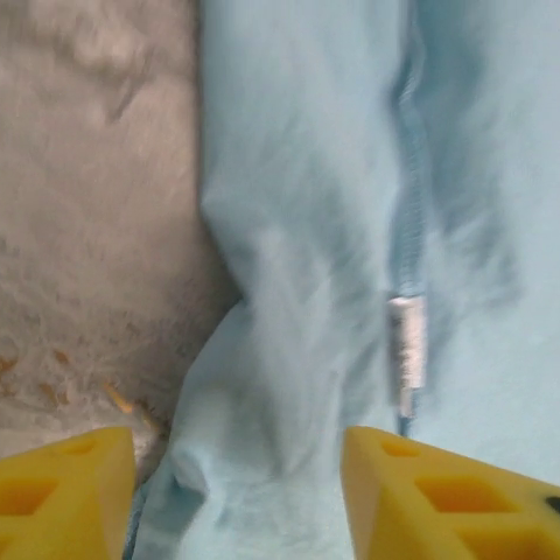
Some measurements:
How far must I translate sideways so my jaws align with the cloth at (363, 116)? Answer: right by 3.8cm
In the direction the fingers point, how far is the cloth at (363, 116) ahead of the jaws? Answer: ~7.9cm
